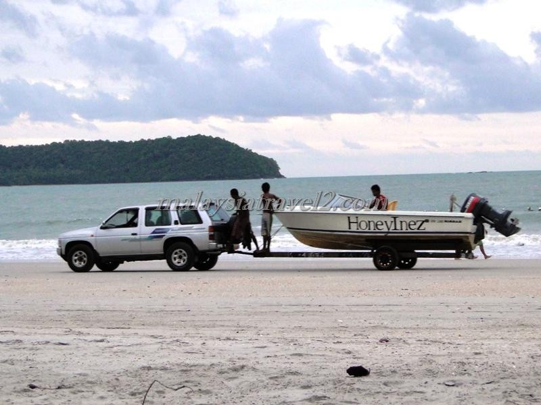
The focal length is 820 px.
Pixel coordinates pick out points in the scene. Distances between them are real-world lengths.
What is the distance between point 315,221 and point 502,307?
294 inches

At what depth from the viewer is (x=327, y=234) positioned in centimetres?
1794

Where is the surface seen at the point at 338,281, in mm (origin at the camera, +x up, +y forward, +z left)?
(-1483, 15359, -1269)

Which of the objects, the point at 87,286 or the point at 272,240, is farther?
the point at 272,240

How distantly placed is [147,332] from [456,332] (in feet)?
11.1

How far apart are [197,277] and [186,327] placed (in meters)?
7.24

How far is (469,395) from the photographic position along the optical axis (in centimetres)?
619

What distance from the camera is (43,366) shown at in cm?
712

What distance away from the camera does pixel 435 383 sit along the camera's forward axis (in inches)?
256

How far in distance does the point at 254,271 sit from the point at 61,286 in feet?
16.5

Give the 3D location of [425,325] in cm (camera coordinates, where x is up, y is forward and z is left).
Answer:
(-142, 945, -178)

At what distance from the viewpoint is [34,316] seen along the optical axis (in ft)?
35.4

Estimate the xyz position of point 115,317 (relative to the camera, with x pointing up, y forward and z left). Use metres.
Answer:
(-1.48, 10.58, 1.99)

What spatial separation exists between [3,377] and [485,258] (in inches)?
615

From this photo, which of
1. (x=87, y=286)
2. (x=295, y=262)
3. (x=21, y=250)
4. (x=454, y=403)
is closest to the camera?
(x=454, y=403)

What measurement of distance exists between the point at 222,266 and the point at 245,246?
2317mm

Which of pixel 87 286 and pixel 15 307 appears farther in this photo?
pixel 87 286

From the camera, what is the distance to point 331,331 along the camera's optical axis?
912 cm

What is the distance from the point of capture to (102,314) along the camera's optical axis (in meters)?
11.0

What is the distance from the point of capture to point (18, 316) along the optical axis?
1070 centimetres

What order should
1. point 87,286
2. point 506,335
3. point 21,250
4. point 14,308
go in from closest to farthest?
point 506,335 → point 14,308 → point 87,286 → point 21,250

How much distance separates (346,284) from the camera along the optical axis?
14727mm
